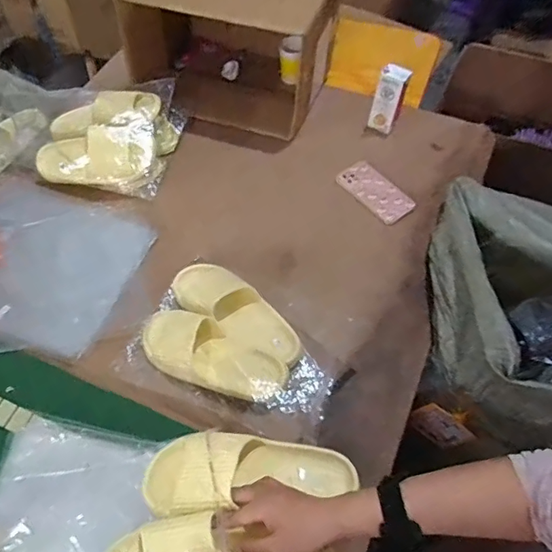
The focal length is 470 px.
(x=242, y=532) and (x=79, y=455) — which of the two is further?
(x=79, y=455)

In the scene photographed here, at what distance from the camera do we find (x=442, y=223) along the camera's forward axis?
0.88 m

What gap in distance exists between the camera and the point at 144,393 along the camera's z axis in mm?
722

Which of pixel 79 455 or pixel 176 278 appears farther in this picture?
pixel 176 278

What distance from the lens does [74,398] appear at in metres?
0.71

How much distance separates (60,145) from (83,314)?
0.35 metres

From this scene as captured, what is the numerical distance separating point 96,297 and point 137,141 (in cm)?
31.3

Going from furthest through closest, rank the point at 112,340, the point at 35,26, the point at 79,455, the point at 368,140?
the point at 35,26 > the point at 368,140 > the point at 112,340 > the point at 79,455

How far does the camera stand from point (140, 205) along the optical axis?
3.039 feet

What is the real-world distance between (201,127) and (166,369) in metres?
0.57

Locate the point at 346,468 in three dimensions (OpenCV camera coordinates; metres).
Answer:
(0.083, 0.231, 0.551)

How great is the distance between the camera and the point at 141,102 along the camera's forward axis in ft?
3.08

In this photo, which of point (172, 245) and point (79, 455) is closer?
point (79, 455)

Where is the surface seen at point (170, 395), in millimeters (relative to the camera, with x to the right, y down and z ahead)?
(-167, 189, 715)

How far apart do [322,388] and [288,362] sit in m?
0.07

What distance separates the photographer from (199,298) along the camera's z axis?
30.35 inches

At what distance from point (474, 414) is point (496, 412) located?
0.04m

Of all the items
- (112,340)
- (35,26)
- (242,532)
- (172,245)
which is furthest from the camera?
(35,26)

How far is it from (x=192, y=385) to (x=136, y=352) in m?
0.12

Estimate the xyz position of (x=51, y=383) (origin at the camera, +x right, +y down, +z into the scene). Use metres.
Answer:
(-0.367, 0.176, 0.727)

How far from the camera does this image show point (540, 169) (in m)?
1.30

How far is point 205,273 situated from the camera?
2.659 ft

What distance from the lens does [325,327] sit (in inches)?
30.92
